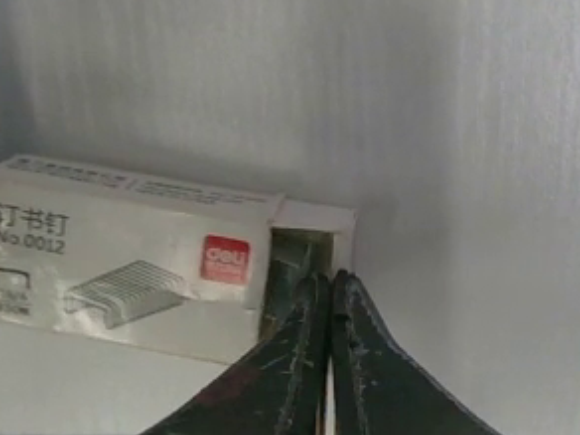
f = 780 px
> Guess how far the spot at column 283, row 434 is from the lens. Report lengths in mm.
78 mm
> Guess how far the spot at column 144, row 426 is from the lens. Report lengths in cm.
18.0 cm
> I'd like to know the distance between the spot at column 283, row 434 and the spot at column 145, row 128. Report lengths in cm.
8.7 cm
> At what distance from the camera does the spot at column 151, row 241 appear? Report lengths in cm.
14.6 cm
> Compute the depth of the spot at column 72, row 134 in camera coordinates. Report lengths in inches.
6.1 in
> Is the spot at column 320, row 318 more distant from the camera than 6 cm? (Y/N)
Y
